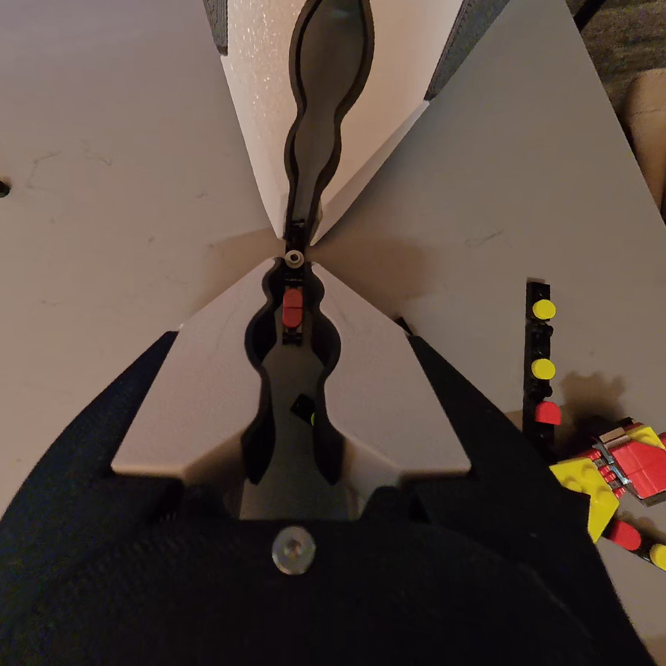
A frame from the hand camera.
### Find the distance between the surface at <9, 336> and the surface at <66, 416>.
~0.041 m

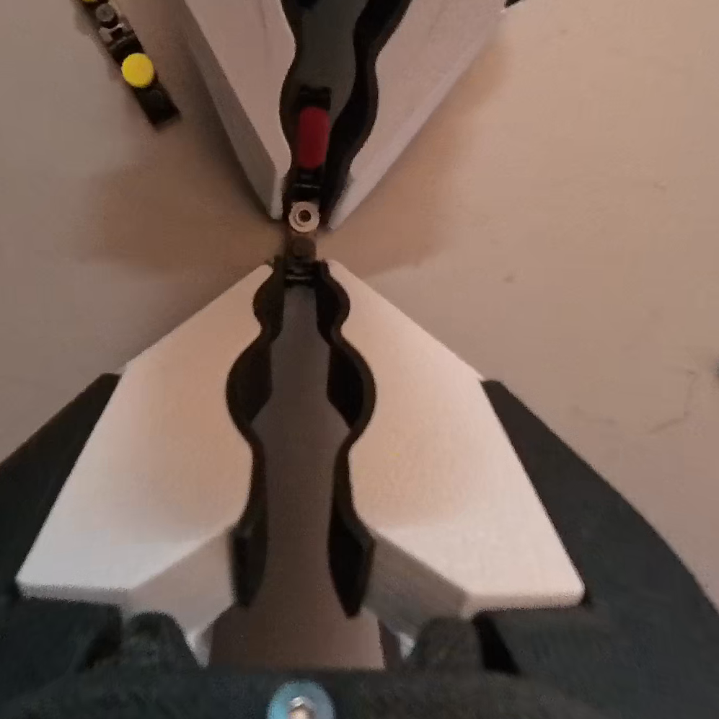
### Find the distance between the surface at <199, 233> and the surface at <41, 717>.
~0.121 m

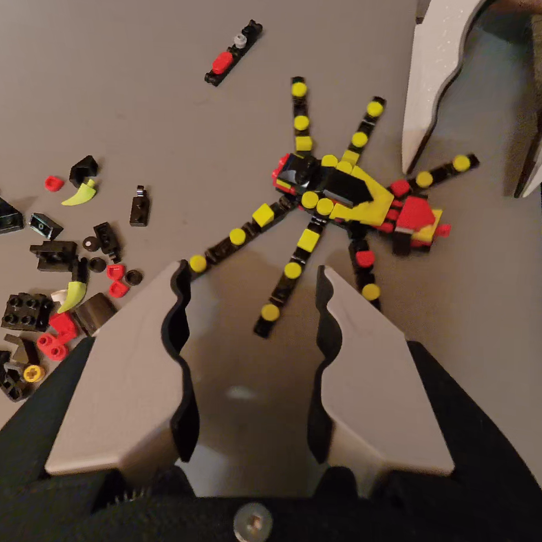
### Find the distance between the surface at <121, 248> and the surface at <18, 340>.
~0.064 m

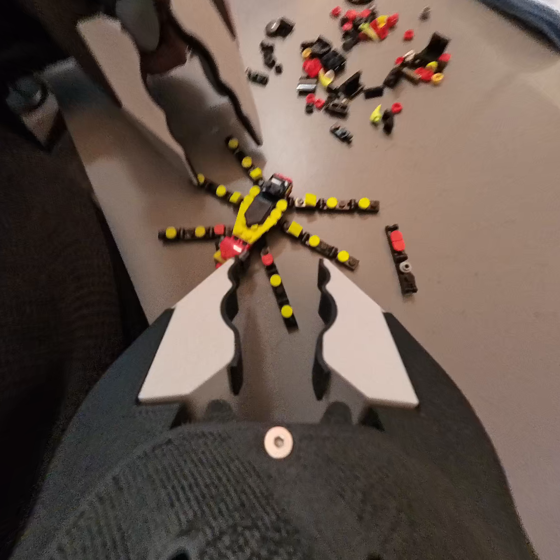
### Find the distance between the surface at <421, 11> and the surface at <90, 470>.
~0.385 m

